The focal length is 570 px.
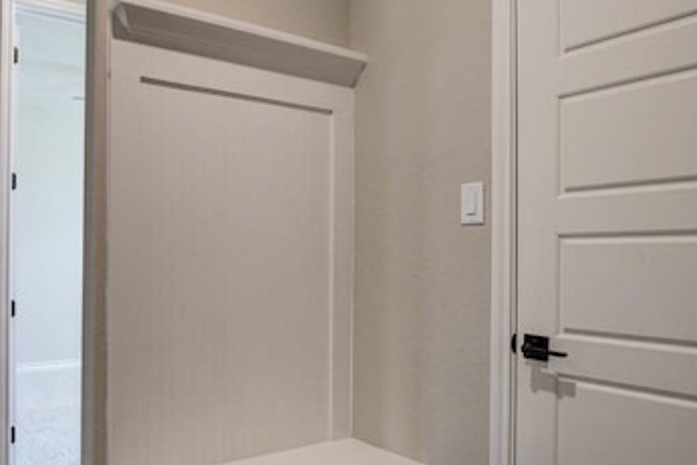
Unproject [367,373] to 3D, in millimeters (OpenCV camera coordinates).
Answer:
(54, 521, 2152)

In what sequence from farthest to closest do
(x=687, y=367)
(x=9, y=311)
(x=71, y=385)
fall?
1. (x=71, y=385)
2. (x=9, y=311)
3. (x=687, y=367)

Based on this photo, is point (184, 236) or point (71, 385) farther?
point (71, 385)

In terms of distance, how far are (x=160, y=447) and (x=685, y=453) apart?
1.36m

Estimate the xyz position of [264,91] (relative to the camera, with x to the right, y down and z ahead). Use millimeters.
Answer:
(-298, -482, 1961)

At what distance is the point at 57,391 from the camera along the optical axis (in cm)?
455

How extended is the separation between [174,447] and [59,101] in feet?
16.3

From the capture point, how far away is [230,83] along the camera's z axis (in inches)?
73.7

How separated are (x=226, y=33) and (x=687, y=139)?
126 cm

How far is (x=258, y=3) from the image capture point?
79.2 inches

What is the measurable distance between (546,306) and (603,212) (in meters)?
0.29

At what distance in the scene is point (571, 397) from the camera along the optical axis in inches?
65.3

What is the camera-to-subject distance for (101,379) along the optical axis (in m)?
1.57

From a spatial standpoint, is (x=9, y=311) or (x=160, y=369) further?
(x=9, y=311)

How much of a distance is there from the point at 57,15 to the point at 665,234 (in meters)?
2.84

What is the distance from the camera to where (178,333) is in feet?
5.69

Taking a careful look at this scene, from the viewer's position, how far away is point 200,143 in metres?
1.80

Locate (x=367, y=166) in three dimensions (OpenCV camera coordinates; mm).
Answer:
(52, -244, 2189)

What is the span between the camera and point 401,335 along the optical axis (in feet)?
6.71

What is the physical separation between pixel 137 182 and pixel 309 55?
77 cm

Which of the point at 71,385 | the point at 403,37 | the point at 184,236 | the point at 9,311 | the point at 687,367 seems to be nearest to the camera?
the point at 687,367

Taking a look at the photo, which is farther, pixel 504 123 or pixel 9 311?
pixel 9 311

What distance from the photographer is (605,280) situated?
5.29 ft
